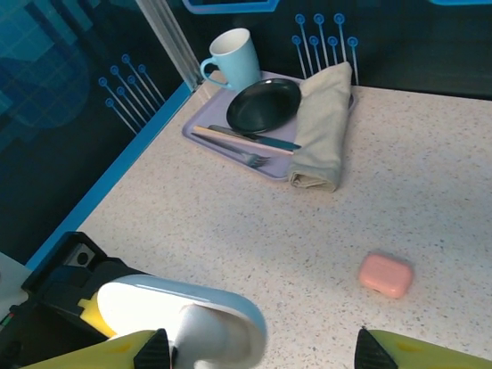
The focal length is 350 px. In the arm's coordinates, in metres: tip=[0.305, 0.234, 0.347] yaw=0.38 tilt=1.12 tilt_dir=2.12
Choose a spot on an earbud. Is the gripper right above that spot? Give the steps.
Earbud: at (208, 336)
Spot straight below the gripper: (267, 352)
Offset right in the picture ≈ -0.017 m
Offset up in the picture ≈ 0.004 m
Picture right, in the arm's axes = (cos(yaw), sin(yaw)) = (cos(0.38), sin(0.38)) = (0.929, 0.371)
Picture up, in the arm's axes = (-sin(yaw), cos(yaw)) = (-0.371, 0.929)
Move = offset right · picture right + offset up · picture up = -0.017 · (0.929, 0.371) + 0.004 · (-0.371, 0.929) = (-0.017, -0.003) m
Target = tip + move = (0.305, 0.234) + (-0.017, -0.003) = (0.288, 0.231) m
Distance to move = √((-0.017)² + (-0.003)²) = 0.017 m
Lined up (within 0.02 m)? 0.017 < 0.02, so yes
